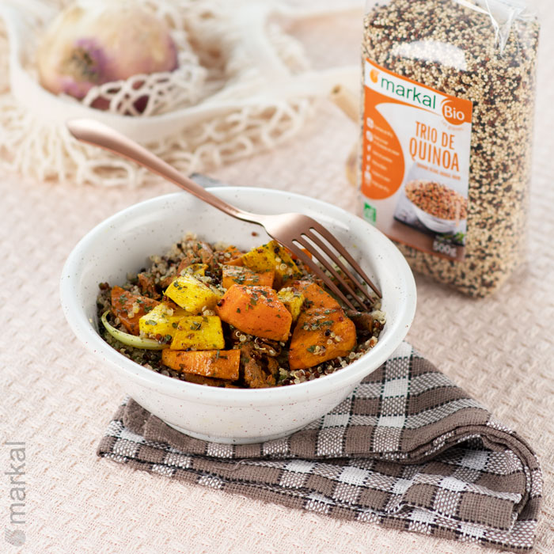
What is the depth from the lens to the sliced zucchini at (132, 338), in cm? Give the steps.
Edge pixels: (101, 315), (160, 350)
Real span across the line of sight ≈ 3.1 cm
Span in pixels = √((160 - 101)² + (350 - 315)²) = 69 px
Focal length ≈ 1920 px
Distance = focal length × real span / span in pixels = 1920 × 3.1 / 69 = 86.3 cm
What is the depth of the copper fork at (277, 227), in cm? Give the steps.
Edge pixels: (91, 120), (380, 299)
Real span across the line of sight ≈ 16.1 cm
Span in pixels = √((380 - 91)² + (299 - 120)²) = 340 px
Distance = focal length × real span / span in pixels = 1920 × 16.1 / 340 = 90.9 cm
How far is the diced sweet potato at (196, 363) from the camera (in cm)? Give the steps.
Edge pixels: (163, 362), (239, 363)
Real span across the line of sight ≈ 3.4 cm
Span in pixels = √((239 - 163)² + (363 - 362)²) = 76 px
Distance = focal length × real span / span in pixels = 1920 × 3.4 / 76 = 85.9 cm
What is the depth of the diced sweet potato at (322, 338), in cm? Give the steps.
Edge pixels: (290, 340), (356, 339)
Real span across the line of sight ≈ 3.0 cm
Span in pixels = √((356 - 290)² + (340 - 339)²) = 66 px
Distance = focal length × real span / span in pixels = 1920 × 3.0 / 66 = 87.3 cm
